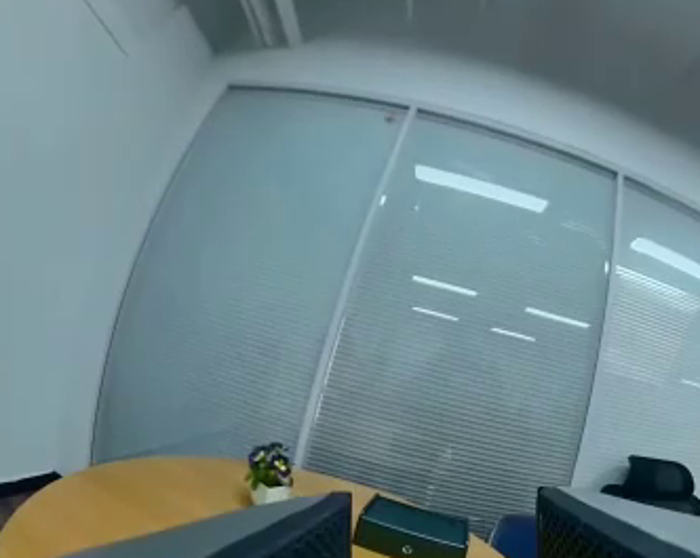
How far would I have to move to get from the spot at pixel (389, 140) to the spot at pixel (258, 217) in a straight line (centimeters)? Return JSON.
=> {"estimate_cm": 71.5}
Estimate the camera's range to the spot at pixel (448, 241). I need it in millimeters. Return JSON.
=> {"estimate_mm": 1314}
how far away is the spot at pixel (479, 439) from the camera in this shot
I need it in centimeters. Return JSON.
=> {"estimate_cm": 103.8}
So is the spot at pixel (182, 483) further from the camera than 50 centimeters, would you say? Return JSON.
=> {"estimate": true}
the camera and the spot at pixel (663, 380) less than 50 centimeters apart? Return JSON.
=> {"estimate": false}
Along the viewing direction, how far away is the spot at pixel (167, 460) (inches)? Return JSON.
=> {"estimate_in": 30.7}
